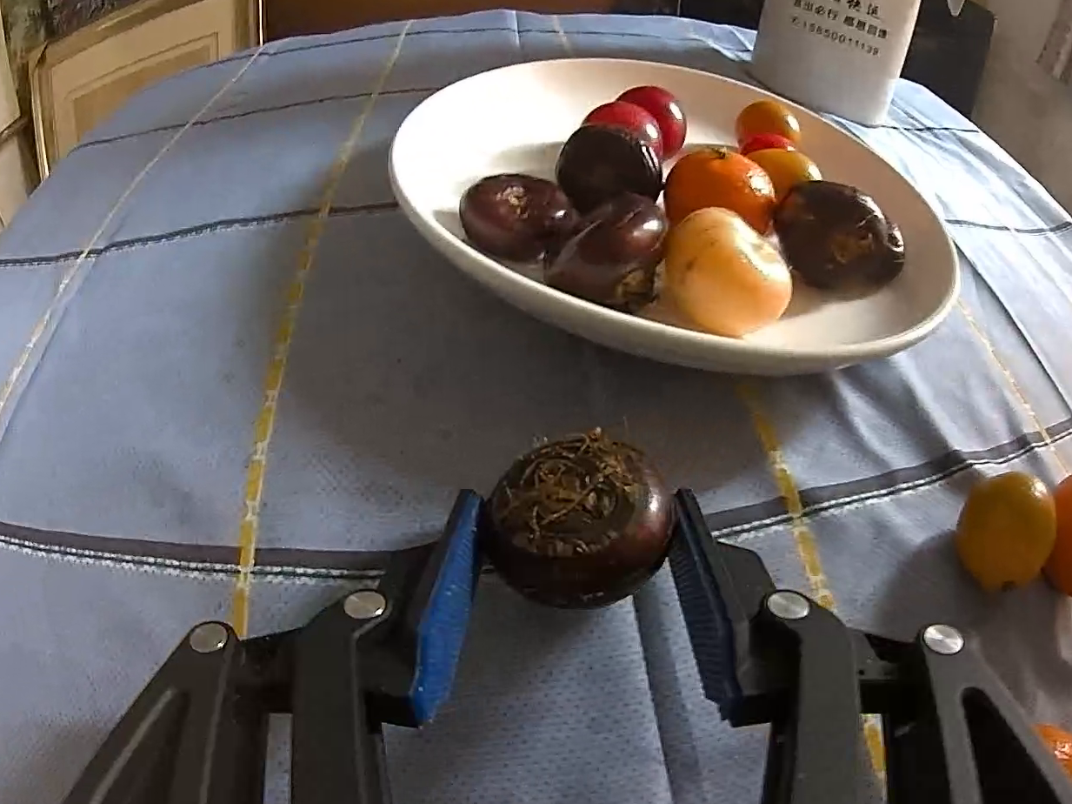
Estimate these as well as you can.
In the camera's image, would moving the tall white thermos jug straight to the right head it toward the dark brown round fruit at [579, 520]? -> no
Turn this photo 90° to the right: does the dark brown round fruit at [579, 520] end up below or above the tall white thermos jug? -> above
Would it be incorrect to say the tall white thermos jug sits farther from the lens than the dark brown round fruit at [579, 520]? -> no
A helper must lay a rope straight from the camera to one object. Which requires the longest rope, the small orange fruit at [709, 175] or the tall white thermos jug? -> the tall white thermos jug
